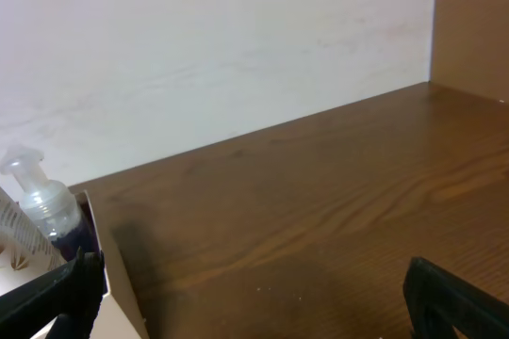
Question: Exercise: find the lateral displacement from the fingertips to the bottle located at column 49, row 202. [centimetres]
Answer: 19.2 cm to the left

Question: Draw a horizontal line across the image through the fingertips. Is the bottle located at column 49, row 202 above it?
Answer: yes

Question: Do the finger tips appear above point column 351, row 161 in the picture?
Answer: no

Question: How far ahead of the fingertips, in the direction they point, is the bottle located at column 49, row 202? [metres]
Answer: 0.173 m

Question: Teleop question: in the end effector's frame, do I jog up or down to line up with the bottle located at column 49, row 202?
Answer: down

